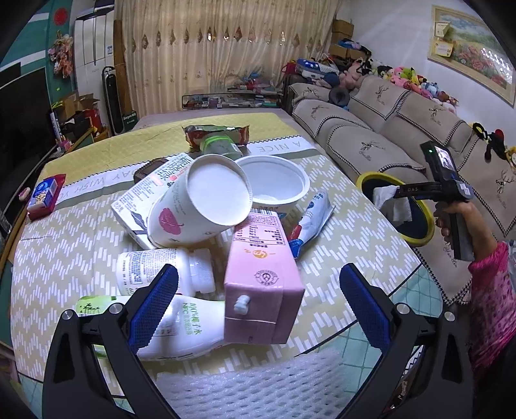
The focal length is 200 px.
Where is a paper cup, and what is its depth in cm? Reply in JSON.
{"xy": [210, 198], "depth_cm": 12.7}
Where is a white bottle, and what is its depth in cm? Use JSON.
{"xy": [137, 268], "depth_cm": 13.4}
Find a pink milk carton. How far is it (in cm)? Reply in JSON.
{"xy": [264, 287], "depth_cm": 8.6}
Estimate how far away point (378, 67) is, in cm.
143.8
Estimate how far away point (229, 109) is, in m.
2.142
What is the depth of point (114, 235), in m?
0.201
